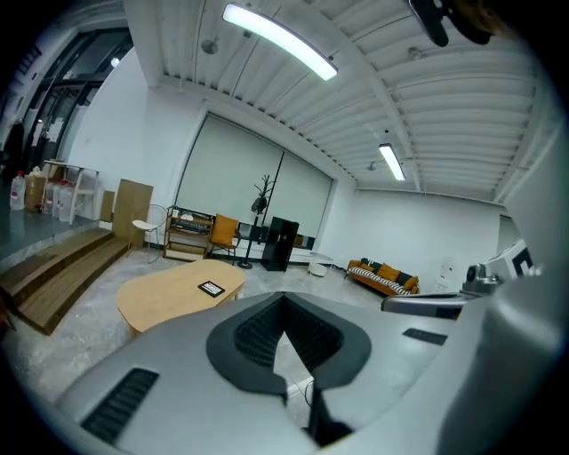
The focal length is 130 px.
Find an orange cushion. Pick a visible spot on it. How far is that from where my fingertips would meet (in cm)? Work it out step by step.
Where the fingertips would meet: pixel (293, 289), depth ~ 11.0 cm
Orange cushion: pixel (224, 227), depth ~ 225.8 cm
Forward = object depth - fingertip depth = 225.8 - 11.0 = 214.8 cm
Right of the fingertips ~ -106.8 cm
Down from the fingertips ~ -5.8 cm
Distance = sqrt(forward**2 + right**2 + down**2) = sqrt(214.8**2 + (-106.8)**2 + (-5.8)**2) = 240.0 cm
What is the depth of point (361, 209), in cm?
411.2
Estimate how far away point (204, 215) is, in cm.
243.8
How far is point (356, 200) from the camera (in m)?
4.293
